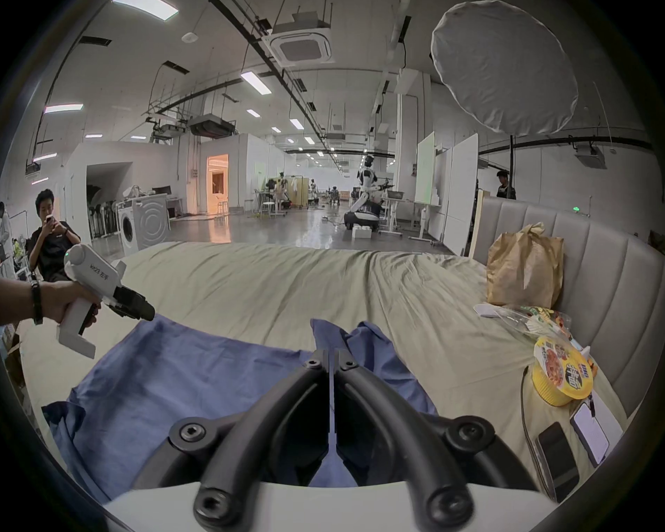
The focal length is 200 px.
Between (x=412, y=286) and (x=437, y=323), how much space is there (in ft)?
0.638

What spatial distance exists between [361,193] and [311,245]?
1.678 m

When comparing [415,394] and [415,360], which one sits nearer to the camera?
[415,394]

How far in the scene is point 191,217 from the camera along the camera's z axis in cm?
560.9

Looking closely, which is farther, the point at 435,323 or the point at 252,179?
the point at 252,179

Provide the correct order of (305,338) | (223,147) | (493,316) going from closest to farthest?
1. (305,338)
2. (493,316)
3. (223,147)

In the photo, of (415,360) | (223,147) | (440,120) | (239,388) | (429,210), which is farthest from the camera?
(223,147)

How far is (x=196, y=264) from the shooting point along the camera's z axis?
0.680 metres

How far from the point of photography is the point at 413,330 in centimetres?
40.0

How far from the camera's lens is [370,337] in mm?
347

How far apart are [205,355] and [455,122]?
8.275 metres

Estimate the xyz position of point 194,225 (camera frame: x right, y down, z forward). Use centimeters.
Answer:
(-383.7, -112.8, 461.3)

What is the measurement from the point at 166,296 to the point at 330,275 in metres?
0.526

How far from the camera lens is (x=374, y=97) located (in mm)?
5077

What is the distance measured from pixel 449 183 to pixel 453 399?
11.544ft

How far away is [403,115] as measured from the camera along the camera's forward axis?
4.501 metres

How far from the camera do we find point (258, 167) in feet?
21.571

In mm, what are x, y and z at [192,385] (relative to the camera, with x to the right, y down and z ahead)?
(-220, 187, 223)

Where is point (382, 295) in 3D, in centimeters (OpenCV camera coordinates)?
(13.9, 8.2, 54.0)

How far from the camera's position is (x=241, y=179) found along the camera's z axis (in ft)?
20.176

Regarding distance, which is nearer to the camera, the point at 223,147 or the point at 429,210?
the point at 429,210

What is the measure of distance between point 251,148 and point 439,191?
248.20 inches

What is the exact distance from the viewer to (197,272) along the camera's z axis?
2.005 ft
